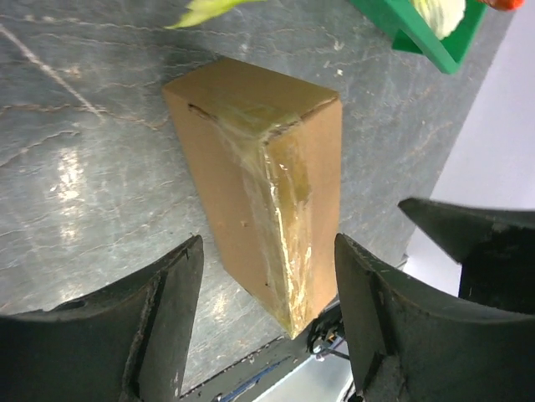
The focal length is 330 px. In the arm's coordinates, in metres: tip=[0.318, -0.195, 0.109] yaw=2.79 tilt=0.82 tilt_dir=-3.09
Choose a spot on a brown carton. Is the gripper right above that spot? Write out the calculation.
Brown carton: pixel (259, 130)
Where the gripper would land: (157, 171)
Error right in the picture ≈ 0.010 m
Error up in the picture ≈ 0.048 m
Picture right, in the arm's axes = (cos(yaw), sin(yaw)) = (cos(2.79), sin(2.79)) = (-0.939, 0.344)
Picture up, in the arm's axes = (-sin(yaw), cos(yaw)) = (-0.344, -0.939)
Move = error right · picture right + error up · picture up = 0.010 · (-0.939, 0.344) + 0.048 · (-0.344, -0.939) = (-0.026, -0.042) m
Target = tip + move = (0.318, -0.195) + (-0.026, -0.042) = (0.292, -0.237) m
Length of the move = √((-0.026)² + (-0.042)²) = 0.049 m
Lined up (within 0.02 m)? 0.049 ≥ 0.02, so no
